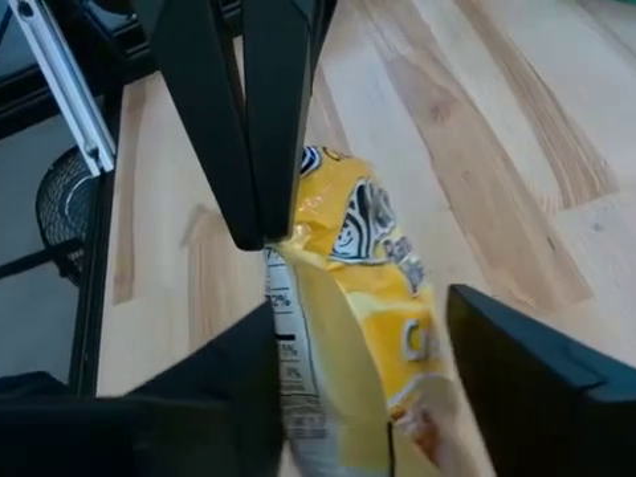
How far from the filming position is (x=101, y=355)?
0.274 metres

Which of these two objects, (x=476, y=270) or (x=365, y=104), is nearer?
(x=476, y=270)

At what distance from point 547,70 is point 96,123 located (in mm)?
347

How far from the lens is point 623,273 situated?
196 millimetres

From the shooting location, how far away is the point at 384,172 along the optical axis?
0.272 metres

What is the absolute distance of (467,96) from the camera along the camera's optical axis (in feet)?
0.924

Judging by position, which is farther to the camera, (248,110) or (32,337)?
(32,337)

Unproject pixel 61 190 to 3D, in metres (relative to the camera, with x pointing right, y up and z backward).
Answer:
(-0.562, 0.107, -0.983)

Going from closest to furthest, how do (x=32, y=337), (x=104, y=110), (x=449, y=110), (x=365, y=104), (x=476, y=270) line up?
(x=476, y=270) → (x=449, y=110) → (x=365, y=104) → (x=104, y=110) → (x=32, y=337)

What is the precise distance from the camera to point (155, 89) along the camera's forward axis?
16.00 inches

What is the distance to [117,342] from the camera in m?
0.275

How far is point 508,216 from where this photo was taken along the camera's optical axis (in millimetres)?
230

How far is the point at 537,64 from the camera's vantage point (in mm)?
276

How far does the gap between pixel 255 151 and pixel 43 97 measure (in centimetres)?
45.1

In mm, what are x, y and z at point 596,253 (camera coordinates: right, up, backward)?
(138, -8, -205)

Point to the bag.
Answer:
(351,292)

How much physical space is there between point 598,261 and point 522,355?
16.2cm

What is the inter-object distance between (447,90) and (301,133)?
24.2 centimetres
